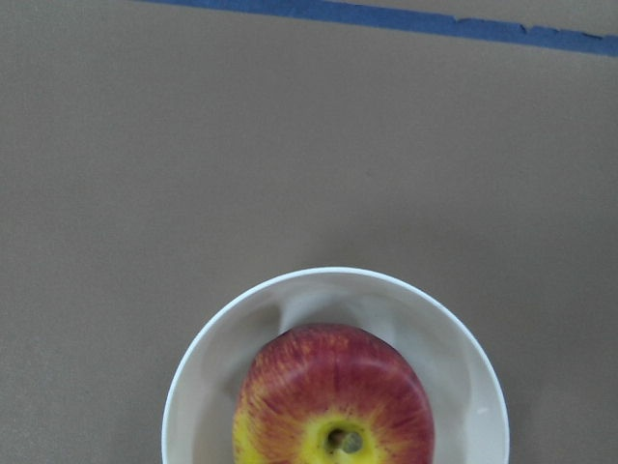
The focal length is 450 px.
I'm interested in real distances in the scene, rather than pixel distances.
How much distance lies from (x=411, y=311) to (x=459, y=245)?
46 millimetres

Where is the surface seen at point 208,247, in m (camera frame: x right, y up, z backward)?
(-0.046, -0.006, -0.204)

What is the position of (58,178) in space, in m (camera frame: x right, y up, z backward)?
(-0.114, 0.026, -0.204)

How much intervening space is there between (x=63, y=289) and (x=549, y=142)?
231 millimetres

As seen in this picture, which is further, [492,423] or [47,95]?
[47,95]

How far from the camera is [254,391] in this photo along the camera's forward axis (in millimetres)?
161

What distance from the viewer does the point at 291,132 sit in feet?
0.670

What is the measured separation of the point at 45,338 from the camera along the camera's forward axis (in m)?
0.203

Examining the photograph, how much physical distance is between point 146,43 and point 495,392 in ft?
0.680

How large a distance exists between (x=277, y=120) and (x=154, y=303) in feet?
0.327

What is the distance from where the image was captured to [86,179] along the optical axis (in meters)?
0.204

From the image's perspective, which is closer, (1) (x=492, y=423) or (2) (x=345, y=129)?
(1) (x=492, y=423)

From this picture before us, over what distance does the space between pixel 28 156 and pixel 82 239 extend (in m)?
0.046

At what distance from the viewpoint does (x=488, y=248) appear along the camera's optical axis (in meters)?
0.203

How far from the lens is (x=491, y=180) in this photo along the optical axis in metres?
0.204

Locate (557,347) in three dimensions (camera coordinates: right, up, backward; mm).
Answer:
(112, -51, -202)

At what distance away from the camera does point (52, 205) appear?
0.204 meters

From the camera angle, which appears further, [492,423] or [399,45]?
[399,45]

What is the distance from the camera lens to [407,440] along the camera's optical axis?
0.157 meters

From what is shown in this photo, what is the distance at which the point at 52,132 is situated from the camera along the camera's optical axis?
0.205 m

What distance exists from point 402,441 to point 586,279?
0.116 metres
